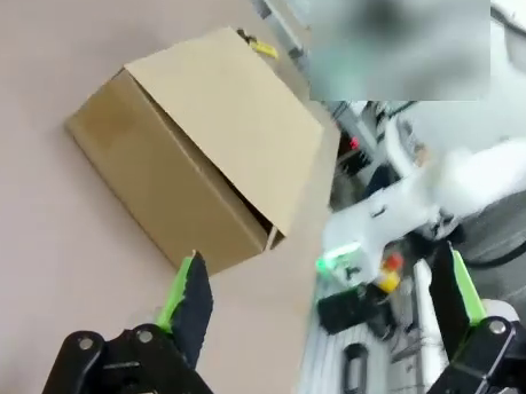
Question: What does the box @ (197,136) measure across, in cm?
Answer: The box @ (197,136): about 18.2 centimeters.

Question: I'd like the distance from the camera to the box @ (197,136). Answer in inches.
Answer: It's 12.3 inches away.

